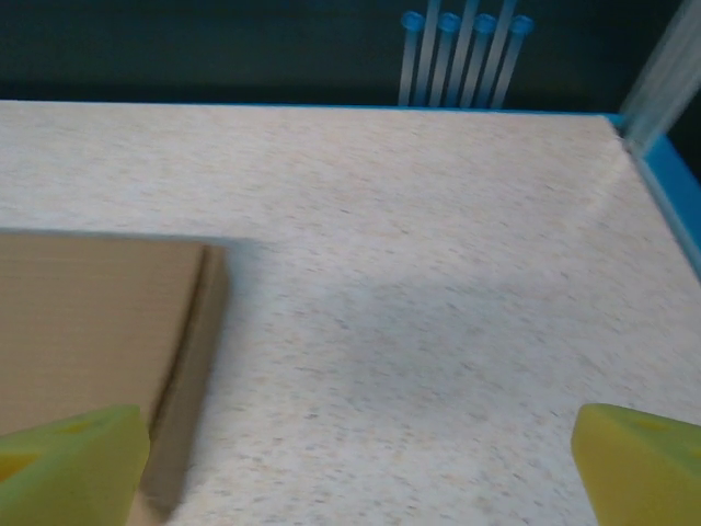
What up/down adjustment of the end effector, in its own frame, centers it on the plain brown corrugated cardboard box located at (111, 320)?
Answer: 7.0 centimetres down
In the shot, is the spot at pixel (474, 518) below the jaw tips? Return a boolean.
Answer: True
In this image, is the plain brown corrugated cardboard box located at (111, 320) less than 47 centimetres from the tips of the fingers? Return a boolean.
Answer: True
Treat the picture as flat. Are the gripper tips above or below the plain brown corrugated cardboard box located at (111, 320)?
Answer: Below
